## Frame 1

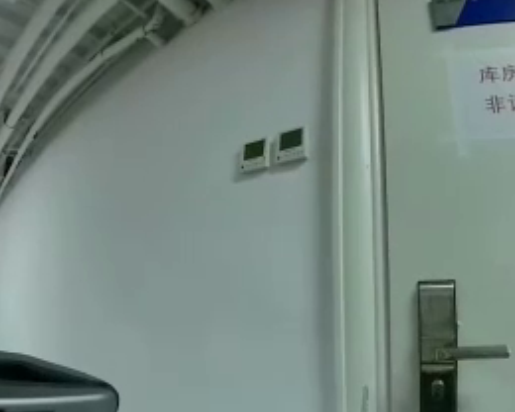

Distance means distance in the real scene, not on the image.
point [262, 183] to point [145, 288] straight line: 0.530 meters.
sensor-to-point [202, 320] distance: 0.781 meters.
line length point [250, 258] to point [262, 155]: 0.254 meters.
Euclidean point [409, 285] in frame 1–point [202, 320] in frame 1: 0.543 meters.
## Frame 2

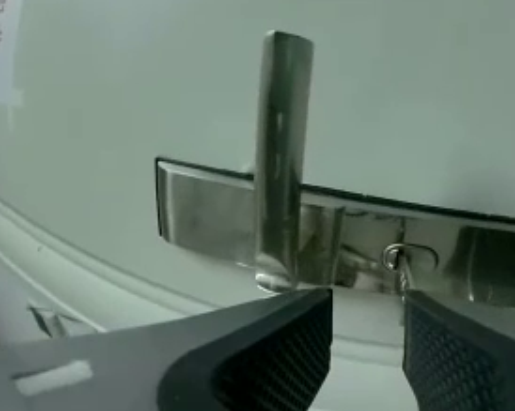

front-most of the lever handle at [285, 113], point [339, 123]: The lever handle at [285, 113].
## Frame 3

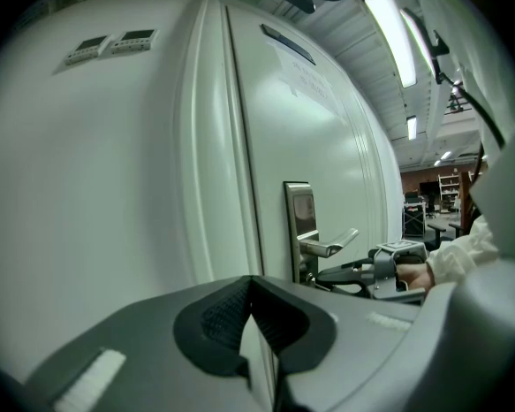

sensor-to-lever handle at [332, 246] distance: 0.204 meters.
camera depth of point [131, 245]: 0.112 meters.
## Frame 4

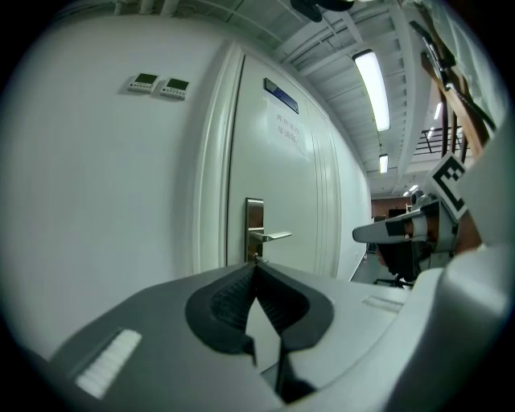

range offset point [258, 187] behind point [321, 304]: 0.374 meters.
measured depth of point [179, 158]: 0.271 meters.
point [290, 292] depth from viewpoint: 0.065 meters.
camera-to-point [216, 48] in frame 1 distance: 1.073 meters.
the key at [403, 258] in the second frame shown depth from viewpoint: 0.174 meters.
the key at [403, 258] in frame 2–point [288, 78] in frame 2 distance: 0.138 meters.
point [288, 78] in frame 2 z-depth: 0.119 meters.
